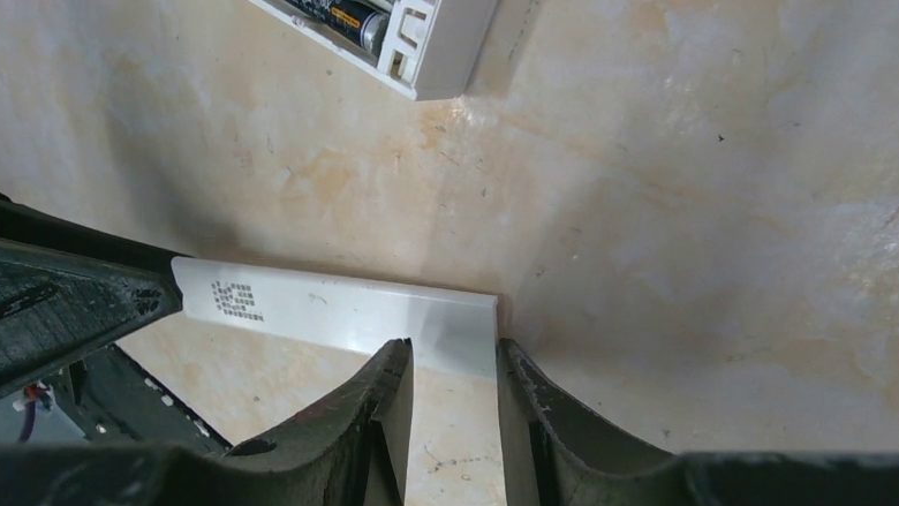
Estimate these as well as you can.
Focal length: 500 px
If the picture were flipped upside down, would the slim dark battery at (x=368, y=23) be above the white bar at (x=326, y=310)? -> No.
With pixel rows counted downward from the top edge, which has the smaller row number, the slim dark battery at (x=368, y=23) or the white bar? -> The slim dark battery.
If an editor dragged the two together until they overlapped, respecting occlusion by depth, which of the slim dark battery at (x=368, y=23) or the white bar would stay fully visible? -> The slim dark battery.
